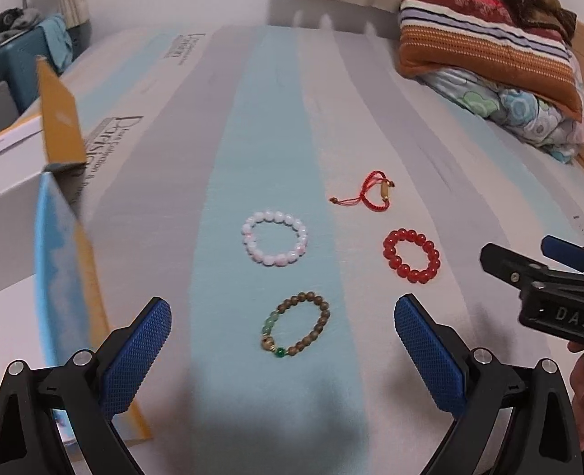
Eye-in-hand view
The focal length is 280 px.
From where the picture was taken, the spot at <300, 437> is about 7.3 inches away.
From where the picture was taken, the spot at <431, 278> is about 11.3 inches away.
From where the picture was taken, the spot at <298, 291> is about 10.4 inches away.
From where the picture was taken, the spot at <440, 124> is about 22.4 inches away.
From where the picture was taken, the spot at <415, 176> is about 15.9 inches away.
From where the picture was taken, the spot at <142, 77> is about 22.8 inches away.
